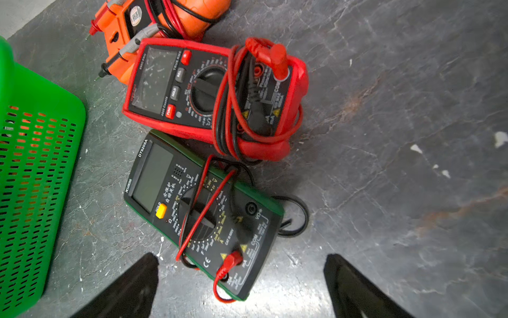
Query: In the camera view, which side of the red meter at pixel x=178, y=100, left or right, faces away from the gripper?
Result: left
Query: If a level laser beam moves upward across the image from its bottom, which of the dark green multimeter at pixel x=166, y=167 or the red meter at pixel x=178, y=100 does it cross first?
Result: the dark green multimeter
